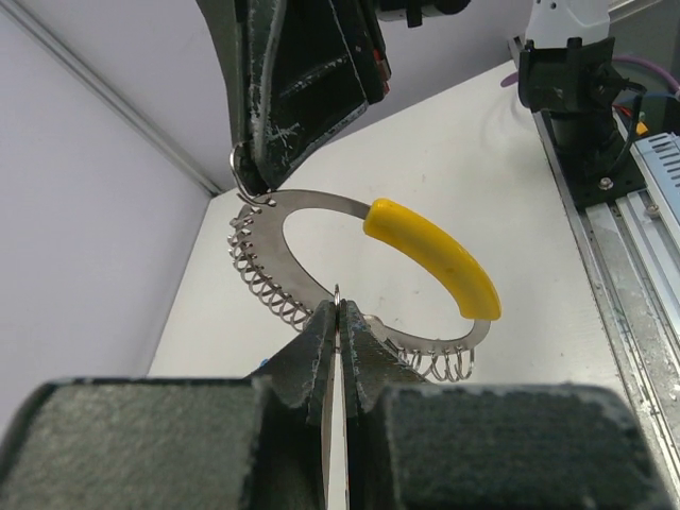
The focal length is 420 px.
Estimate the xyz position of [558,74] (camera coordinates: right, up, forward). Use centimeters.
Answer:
(21.9, 18.6, 41.5)

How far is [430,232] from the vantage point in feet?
0.529

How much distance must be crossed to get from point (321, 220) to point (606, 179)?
0.418m

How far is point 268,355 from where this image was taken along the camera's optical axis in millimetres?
603

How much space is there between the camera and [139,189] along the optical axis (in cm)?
86.2

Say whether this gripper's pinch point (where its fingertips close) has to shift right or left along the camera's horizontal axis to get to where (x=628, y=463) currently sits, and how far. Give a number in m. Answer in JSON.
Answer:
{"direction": "right", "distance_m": 0.021}

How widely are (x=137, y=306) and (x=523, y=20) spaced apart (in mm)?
851

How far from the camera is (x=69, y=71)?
0.786 meters

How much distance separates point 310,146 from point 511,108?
55.2cm

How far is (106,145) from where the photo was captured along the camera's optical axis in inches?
32.25

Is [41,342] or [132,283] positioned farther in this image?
[132,283]

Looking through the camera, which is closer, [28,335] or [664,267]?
[664,267]

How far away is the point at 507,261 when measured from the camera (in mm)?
479

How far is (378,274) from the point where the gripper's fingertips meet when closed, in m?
0.430

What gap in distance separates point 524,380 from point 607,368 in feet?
0.233

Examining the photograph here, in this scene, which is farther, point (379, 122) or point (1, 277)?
point (379, 122)

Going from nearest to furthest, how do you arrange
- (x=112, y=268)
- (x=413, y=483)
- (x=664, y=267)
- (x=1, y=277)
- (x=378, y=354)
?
(x=413, y=483)
(x=378, y=354)
(x=664, y=267)
(x=1, y=277)
(x=112, y=268)

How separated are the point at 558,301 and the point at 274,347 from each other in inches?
14.80

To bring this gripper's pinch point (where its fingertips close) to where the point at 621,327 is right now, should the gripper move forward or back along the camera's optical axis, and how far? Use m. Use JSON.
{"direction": "forward", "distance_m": 0.231}

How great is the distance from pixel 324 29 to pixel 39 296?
680 millimetres

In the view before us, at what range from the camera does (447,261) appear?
16.6 cm

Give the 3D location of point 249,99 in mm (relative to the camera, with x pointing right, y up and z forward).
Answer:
(-33, 57, 148)

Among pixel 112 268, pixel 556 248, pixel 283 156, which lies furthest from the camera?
pixel 112 268

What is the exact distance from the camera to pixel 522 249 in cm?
47.8

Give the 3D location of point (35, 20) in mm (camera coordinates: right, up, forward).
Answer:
(-544, 425, 736)

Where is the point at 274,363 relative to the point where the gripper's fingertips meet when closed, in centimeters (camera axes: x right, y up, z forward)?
(-1.4, -0.4, -6.1)

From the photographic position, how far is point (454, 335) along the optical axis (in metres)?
0.464
